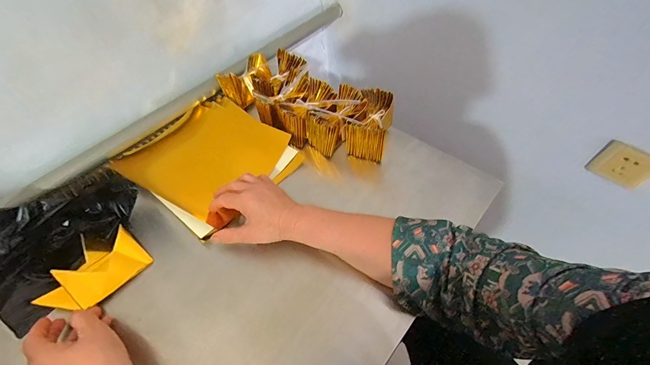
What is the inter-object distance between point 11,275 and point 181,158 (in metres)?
0.292

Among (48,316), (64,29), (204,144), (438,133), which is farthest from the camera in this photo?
(438,133)

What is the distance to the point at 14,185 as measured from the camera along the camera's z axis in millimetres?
495

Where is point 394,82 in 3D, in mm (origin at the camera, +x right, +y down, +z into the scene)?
(202, -292, 898)

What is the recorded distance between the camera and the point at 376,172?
56.0 cm

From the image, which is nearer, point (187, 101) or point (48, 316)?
point (48, 316)

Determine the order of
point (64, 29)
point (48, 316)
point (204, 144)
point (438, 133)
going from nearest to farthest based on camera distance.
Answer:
point (48, 316) → point (64, 29) → point (204, 144) → point (438, 133)

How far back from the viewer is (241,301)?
1.368 feet

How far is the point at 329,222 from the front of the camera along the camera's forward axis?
42.0cm

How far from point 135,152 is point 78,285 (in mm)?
269

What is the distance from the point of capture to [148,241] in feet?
1.648

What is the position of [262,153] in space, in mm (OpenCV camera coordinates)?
(-117, -54, 575)

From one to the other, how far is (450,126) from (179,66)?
2.276 feet

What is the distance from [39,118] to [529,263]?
686mm

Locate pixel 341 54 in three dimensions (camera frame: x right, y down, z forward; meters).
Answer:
(0.050, -0.383, 0.920)

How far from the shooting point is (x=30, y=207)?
44.3cm

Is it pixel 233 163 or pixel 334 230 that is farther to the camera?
pixel 233 163

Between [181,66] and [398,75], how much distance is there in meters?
0.556

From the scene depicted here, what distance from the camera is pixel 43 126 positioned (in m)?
0.487

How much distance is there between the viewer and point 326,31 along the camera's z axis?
87.0cm

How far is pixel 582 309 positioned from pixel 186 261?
1.585 ft

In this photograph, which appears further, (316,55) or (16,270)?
(316,55)

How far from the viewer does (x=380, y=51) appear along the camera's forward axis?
835mm
